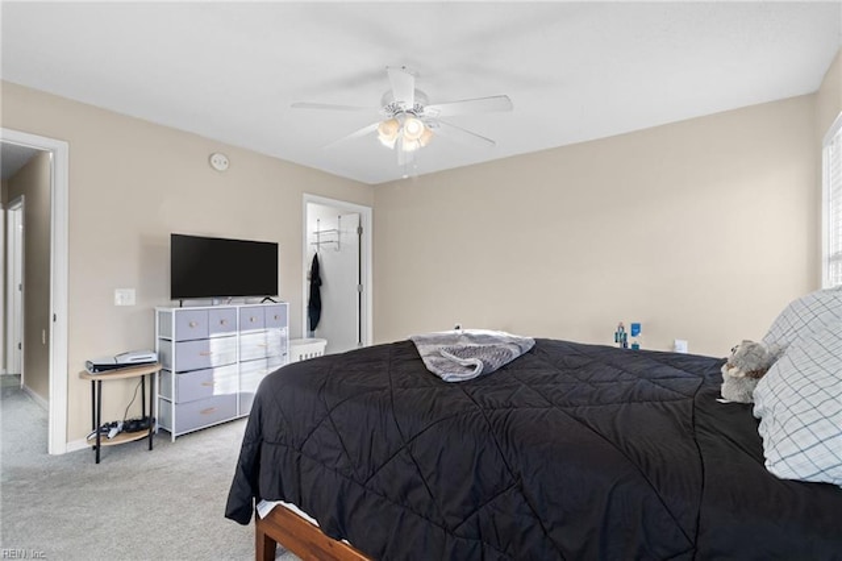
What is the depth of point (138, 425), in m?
2.879
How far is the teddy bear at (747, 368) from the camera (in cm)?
127.6
